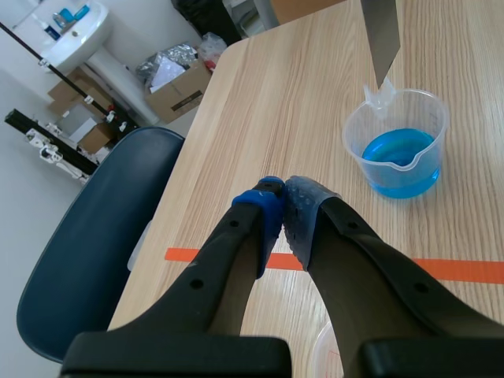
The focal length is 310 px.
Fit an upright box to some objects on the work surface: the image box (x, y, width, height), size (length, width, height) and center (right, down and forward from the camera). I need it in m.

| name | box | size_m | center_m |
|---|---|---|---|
| clear plastic measuring cup | [343, 79, 107, 119] | [0.093, 0.093, 0.088] | [0.154, -0.039, 0.324] |

